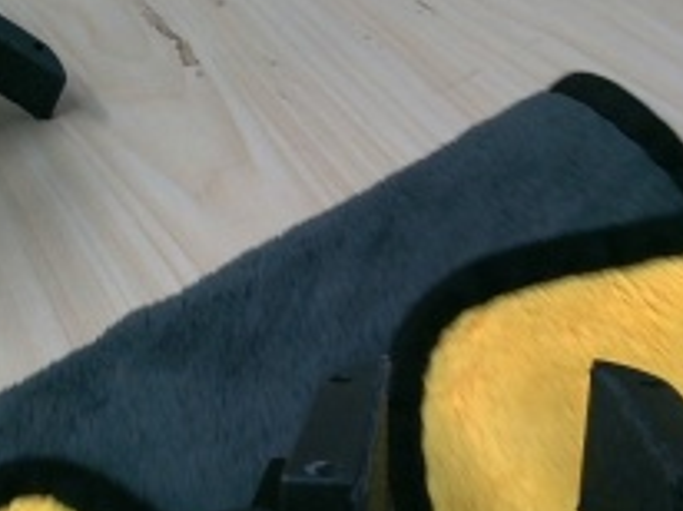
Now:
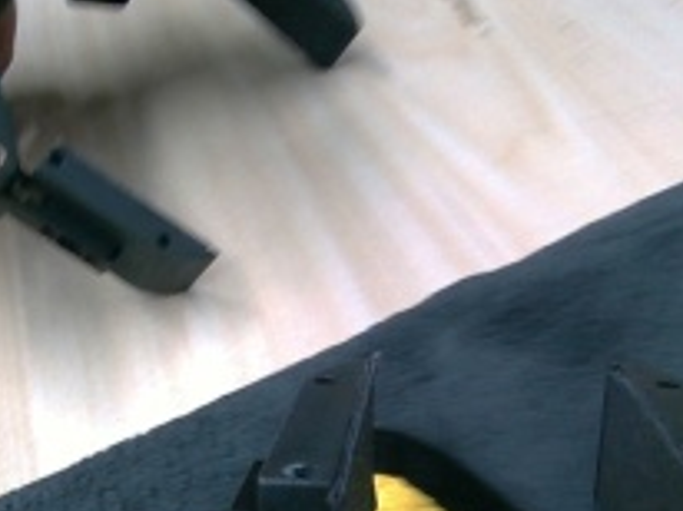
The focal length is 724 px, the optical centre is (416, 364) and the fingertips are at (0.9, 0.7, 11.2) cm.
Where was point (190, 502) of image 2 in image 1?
out of view
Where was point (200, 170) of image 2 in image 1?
out of view
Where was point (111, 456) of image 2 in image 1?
out of view
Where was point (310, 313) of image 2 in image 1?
[11, 356]
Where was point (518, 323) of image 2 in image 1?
[175, 347]
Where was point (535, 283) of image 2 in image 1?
[187, 309]
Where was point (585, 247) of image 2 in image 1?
[233, 272]
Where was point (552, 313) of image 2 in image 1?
[200, 336]
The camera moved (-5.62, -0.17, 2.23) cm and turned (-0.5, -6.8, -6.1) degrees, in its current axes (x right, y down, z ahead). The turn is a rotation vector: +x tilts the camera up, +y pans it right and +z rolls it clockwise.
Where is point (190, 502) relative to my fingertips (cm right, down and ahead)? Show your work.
In image 1: out of view, so can't triangulate
Estimated depth ≈ 13.3 cm
Right of the camera = (x - centre x) · depth / focal length = (190 - 416) · 13.3 / 724 = -4.2 cm
Down from the camera = (y - centre y) · depth / focal length = (502 - 364) · 13.3 / 724 = 2.5 cm
Offset = (right, down, depth) - fingertips = (-4.2, 2.5, 13.3) - (0.9, 0.7, 11.2) = (-5.1, 1.8, 2.1) cm
Between the fingers? no
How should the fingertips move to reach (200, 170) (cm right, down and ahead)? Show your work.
In image 1: out of view, so can't triangulate
Estimated depth ≈ 21.1 cm
Right of the camera = (x - centre x) · depth / focal length = (200 - 416) · 21.1 / 724 = -6.3 cm
Down from the camera = (y - centre y) · depth / focal length = (170 - 364) · 21.1 / 724 = -5.7 cm
Offset = (right, down, depth) - fingertips = (-6.3, -5.7, 21.1) - (0.9, 0.7, 11.2) = (-7.2, -6.4, 9.9) cm
Between the fingers? no
